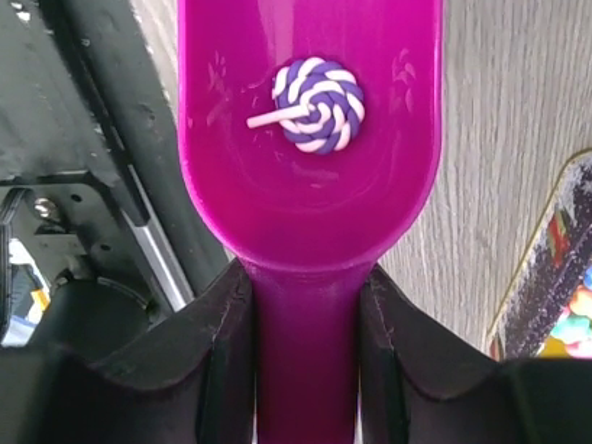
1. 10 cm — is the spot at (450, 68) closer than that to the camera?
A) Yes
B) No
B
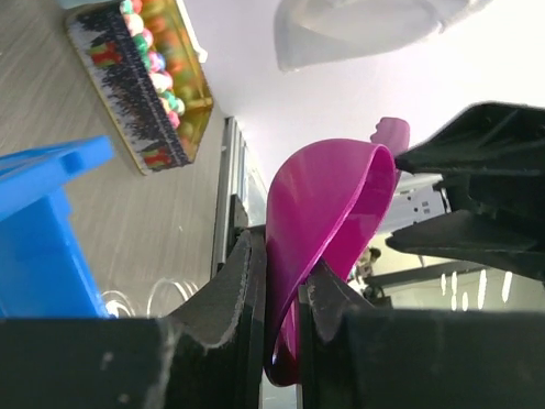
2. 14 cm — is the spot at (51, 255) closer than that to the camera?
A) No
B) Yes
A
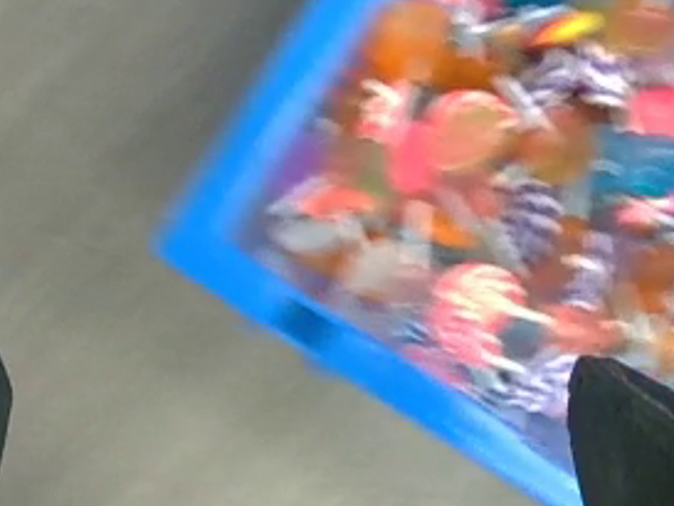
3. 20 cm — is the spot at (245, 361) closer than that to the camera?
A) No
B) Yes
A
